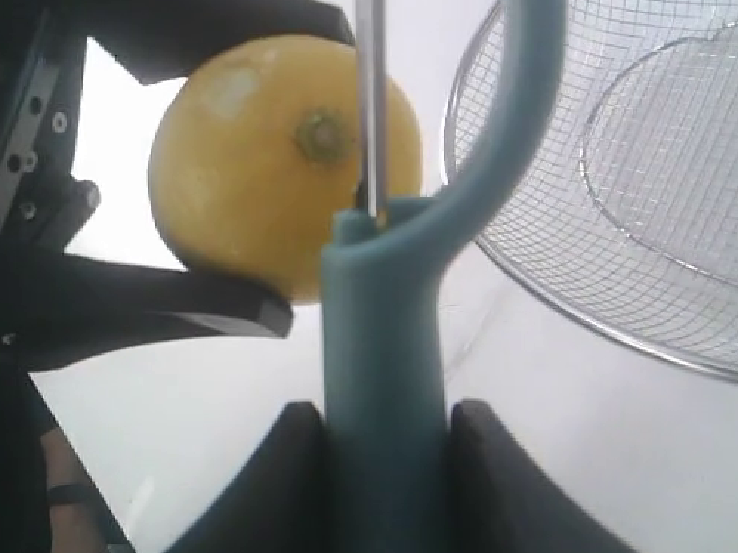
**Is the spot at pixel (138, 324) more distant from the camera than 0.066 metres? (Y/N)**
Y.

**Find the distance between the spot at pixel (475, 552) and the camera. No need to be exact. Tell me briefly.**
Seen from the camera, the spot at pixel (475, 552) lies at a depth of 9 centimetres.

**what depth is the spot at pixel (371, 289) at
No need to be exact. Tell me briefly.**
From the lens, the spot at pixel (371, 289) is about 10 centimetres away.

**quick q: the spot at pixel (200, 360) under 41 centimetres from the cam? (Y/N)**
N.

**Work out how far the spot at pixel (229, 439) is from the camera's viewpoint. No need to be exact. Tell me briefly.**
The distance from the camera to the spot at pixel (229, 439) is 53 centimetres.

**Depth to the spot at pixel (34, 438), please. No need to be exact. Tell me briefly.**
The depth of the spot at pixel (34, 438) is 91 centimetres.

